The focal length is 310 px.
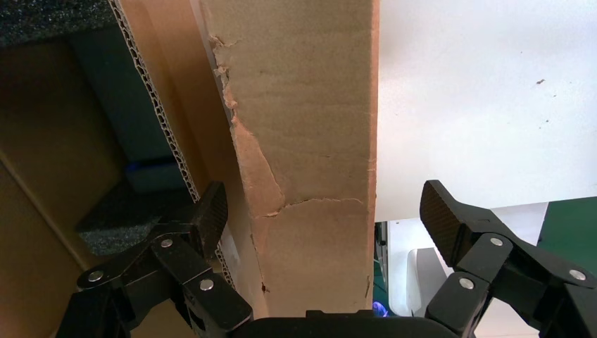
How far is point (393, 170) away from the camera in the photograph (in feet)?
1.26

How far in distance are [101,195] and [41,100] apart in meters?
0.15

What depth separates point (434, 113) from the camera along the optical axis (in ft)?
1.12

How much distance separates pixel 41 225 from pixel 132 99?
199mm

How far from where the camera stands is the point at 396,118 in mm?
347

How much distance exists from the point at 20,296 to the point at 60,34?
11.27 inches

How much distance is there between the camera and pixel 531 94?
1.065ft

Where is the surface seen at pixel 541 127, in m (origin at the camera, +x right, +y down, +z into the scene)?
(0.274, -0.052, 0.343)

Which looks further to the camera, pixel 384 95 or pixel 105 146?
pixel 105 146

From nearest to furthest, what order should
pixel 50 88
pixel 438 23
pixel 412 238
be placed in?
pixel 438 23
pixel 50 88
pixel 412 238

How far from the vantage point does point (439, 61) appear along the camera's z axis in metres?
0.31

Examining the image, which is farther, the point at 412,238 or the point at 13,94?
the point at 412,238

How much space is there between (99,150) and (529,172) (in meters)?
0.59

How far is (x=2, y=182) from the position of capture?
337 millimetres

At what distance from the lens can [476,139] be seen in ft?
1.16

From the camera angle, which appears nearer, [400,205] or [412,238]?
[400,205]

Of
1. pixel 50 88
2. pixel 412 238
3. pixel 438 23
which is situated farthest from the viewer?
pixel 412 238

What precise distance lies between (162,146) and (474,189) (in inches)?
17.92

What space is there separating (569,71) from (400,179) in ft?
0.66

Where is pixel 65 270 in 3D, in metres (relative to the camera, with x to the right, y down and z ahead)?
(-0.307, 0.128, 0.399)

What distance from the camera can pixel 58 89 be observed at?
15.53 inches

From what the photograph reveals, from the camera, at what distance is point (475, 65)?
312 mm

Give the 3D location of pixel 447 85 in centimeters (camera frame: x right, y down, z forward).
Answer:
(15.7, -9.3, 32.4)
